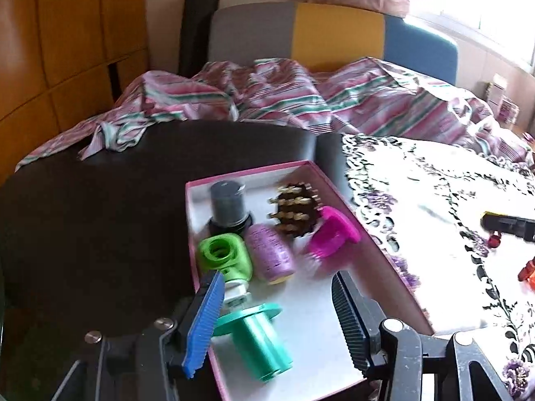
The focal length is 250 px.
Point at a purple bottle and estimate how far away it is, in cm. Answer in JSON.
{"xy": [271, 258], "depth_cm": 24.9}
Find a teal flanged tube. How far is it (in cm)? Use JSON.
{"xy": [259, 340], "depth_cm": 17.4}
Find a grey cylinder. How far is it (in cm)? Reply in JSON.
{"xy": [228, 203], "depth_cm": 27.1}
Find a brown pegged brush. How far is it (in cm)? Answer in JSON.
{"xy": [296, 211], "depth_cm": 28.3}
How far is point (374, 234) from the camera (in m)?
0.314
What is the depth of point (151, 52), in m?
1.165
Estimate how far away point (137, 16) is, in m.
0.928
